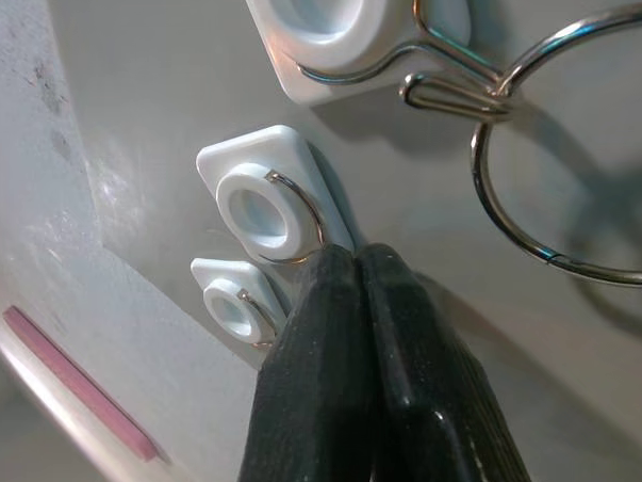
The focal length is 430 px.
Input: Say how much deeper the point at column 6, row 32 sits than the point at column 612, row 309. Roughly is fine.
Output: roughly 101mm
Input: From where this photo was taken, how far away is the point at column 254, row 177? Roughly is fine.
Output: roughly 107mm
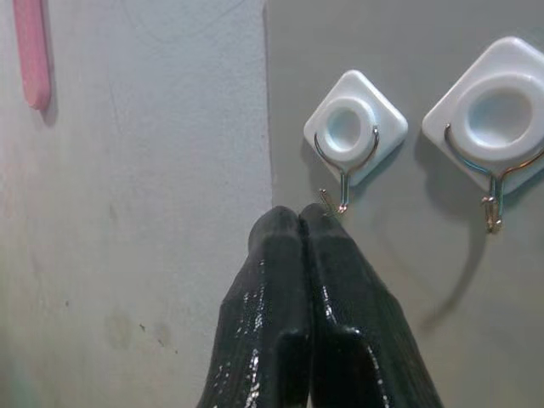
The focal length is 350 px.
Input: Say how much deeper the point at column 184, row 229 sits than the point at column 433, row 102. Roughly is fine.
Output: roughly 133mm
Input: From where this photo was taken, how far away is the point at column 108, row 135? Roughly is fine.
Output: roughly 338mm
